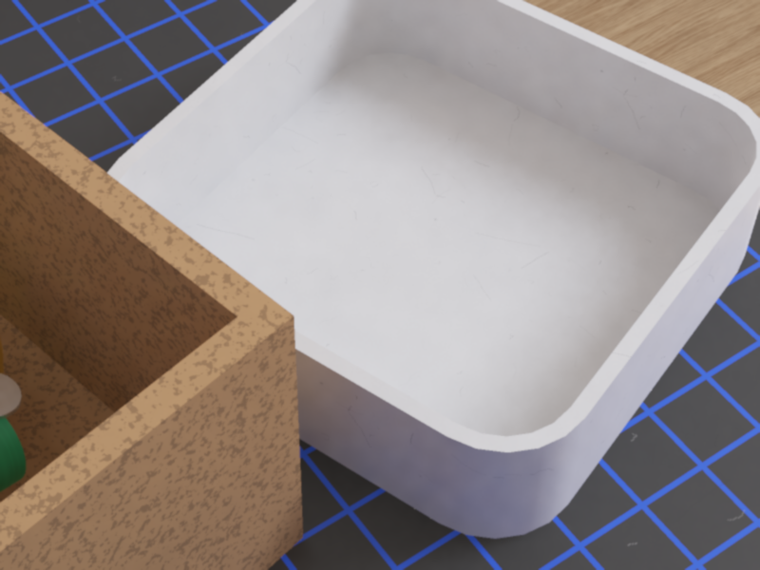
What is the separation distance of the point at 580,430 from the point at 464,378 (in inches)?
2.95

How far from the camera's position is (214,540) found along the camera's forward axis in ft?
1.573

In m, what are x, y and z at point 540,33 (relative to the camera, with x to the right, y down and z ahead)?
(0.063, -0.099, 0.626)

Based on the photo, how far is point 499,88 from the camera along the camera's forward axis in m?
0.661

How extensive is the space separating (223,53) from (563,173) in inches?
6.24

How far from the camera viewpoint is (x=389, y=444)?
0.520 m

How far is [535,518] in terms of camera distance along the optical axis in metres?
0.529

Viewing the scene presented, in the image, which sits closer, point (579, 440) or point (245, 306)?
point (245, 306)

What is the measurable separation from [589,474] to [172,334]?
16.1cm

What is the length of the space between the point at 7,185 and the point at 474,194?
0.655ft

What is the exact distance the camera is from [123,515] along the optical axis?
42.8 cm

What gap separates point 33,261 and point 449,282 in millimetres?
159

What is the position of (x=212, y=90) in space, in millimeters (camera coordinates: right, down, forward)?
(-63, -73, 592)

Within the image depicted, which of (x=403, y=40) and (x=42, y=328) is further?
(x=403, y=40)

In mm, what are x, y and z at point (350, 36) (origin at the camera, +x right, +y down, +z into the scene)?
(-13, -104, 664)

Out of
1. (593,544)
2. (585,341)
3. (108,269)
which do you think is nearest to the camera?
(108,269)

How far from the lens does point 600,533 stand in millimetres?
534

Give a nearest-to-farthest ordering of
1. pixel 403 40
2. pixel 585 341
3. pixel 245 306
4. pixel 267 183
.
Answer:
pixel 245 306 → pixel 585 341 → pixel 267 183 → pixel 403 40

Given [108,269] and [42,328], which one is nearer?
[108,269]

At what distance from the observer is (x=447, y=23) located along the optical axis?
0.653 meters

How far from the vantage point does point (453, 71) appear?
2.201ft

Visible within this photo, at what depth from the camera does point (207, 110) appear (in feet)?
1.950

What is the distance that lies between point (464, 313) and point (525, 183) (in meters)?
0.072
